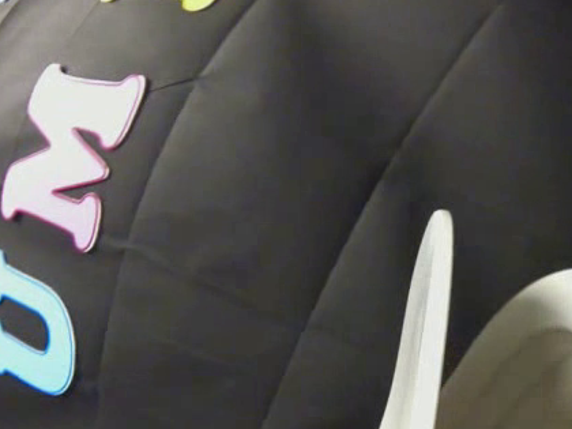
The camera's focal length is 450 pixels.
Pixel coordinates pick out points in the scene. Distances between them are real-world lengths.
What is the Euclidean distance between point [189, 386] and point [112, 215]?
38.7cm.
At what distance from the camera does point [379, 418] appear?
70.9cm.
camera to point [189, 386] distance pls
78.4cm.
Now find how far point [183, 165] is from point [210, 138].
6.7cm.
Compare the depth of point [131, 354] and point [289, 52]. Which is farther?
Point [131, 354].
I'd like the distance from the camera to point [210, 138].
72.7cm.
